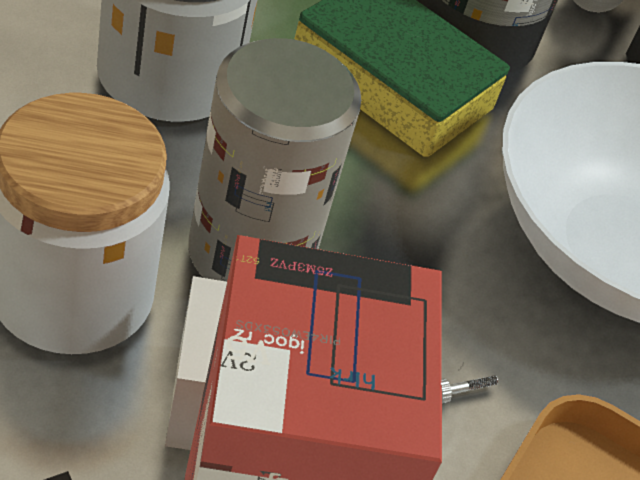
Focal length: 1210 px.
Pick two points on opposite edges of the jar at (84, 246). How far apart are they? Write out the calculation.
True size ≈ 12.1 cm
Edges: (84, 353), (85, 93)
Size in the image = √((85 − 84)² + (353 − 93)²) = 260 px
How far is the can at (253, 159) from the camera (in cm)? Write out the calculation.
True size ≈ 6.5 cm
Edges: (203, 151), (340, 174)
Size in the image = √((340 − 203)² + (174 − 151)²) = 139 px
Depth = focal length × true size / size in the image = 1210 × 6.5 / 139 = 56.6 cm
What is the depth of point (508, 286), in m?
0.653
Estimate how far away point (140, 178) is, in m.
0.513
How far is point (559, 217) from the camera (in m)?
0.688
